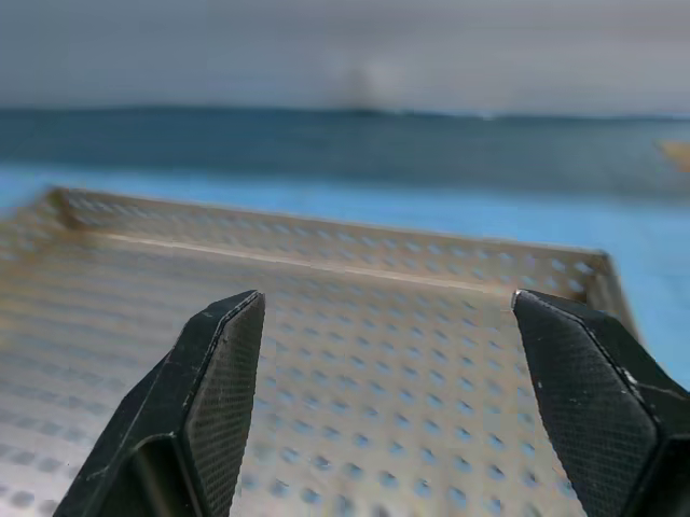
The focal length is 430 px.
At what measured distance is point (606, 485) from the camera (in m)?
0.066

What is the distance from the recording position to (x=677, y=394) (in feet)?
0.199

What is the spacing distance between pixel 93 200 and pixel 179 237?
0.079m

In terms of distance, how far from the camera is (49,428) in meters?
0.213

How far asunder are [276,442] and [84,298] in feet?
0.587

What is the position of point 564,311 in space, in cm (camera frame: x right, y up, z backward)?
(4.3, -1.0, -8.1)

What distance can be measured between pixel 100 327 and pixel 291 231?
138 millimetres

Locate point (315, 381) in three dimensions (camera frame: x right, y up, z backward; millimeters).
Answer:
(-13, -66, -230)

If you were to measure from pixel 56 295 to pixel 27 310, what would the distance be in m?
0.019

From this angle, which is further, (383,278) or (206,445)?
(383,278)

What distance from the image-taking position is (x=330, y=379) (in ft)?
0.755

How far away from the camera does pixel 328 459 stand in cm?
19.5

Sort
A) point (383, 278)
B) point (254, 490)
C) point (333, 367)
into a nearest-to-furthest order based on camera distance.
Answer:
point (254, 490)
point (333, 367)
point (383, 278)

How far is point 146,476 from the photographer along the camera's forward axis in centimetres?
5.7

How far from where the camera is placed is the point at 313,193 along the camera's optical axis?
38.5 centimetres

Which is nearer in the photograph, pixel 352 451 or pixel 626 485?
pixel 626 485

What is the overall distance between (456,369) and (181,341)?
0.190 metres

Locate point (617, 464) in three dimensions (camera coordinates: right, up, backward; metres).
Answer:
(0.042, -0.031, -0.064)

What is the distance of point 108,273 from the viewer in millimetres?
310

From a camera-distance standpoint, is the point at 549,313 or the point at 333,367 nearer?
the point at 549,313

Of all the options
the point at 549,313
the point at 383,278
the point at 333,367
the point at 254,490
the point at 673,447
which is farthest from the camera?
the point at 383,278

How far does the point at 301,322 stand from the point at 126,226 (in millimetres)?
177

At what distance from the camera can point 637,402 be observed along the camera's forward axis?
0.061m
